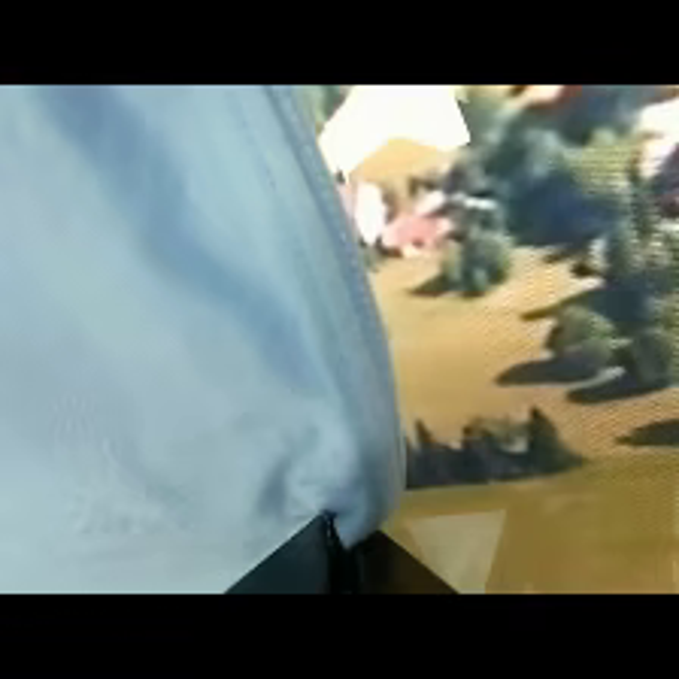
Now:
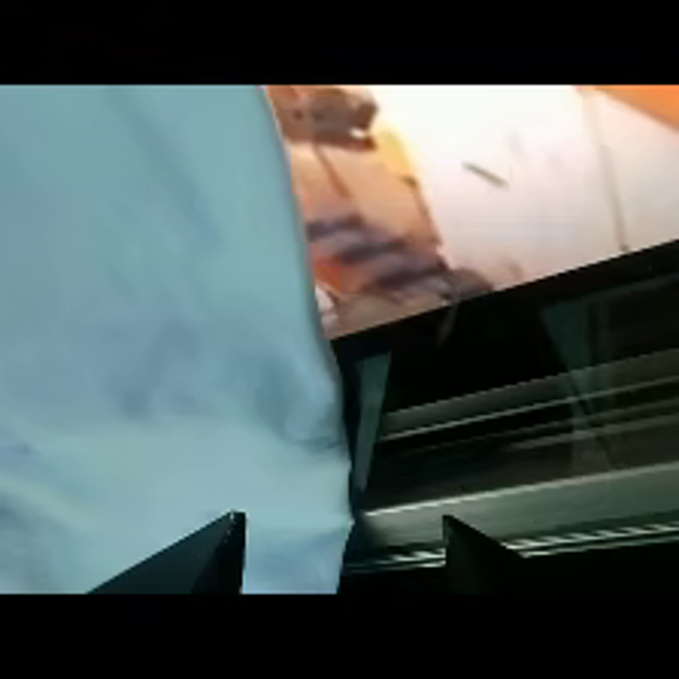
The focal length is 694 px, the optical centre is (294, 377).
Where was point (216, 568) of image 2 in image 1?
on the gripper
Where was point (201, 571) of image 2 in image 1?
on the gripper
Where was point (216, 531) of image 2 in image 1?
on the gripper
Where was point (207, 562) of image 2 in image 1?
on the gripper
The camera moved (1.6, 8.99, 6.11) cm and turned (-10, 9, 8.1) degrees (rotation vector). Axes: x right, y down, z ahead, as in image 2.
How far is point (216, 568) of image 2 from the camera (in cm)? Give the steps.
In image 1: it moves with the camera, so can't triangulate
Depth by eye ≈ 14.0 cm
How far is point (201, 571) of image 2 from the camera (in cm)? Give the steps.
In image 1: it moves with the camera, so can't triangulate
Depth by eye ≈ 13.1 cm
